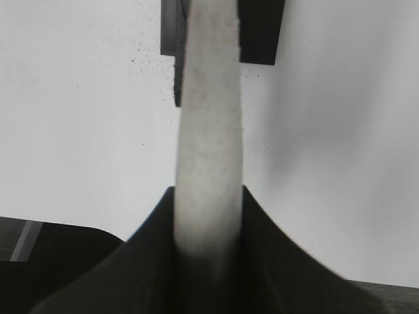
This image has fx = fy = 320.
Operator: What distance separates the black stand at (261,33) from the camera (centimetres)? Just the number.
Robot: 21.3
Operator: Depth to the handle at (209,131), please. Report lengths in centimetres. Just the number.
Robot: 8.8
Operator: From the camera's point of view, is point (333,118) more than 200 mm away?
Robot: Yes.
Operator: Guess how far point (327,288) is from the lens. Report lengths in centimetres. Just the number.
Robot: 6.1
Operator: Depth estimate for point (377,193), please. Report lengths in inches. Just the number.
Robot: 10.3
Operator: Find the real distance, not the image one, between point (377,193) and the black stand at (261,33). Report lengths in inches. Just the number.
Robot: 6.2
